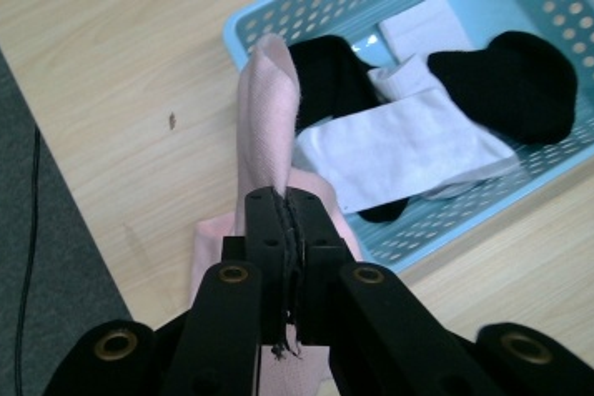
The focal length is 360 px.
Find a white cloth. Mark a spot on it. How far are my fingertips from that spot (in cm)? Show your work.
Where the fingertips would meet: at (278, 223), depth ≈ 11.4 cm
White cloth: at (423, 30), depth ≈ 33.3 cm
Ahead = object depth − fingertip depth = 33.3 − 11.4 = 21.9 cm
Right of the fingertips ≈ 15.3 cm
Down from the fingertips ≈ -16.5 cm
Straight-line distance = √(ahead² + right² + down²) = √(21.9² + 15.3² + (-16.5)²) = 31.4 cm
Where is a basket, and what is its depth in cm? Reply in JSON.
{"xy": [398, 242], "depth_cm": 27.7}
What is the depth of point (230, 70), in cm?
34.0
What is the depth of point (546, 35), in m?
0.332
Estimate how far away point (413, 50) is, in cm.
33.2
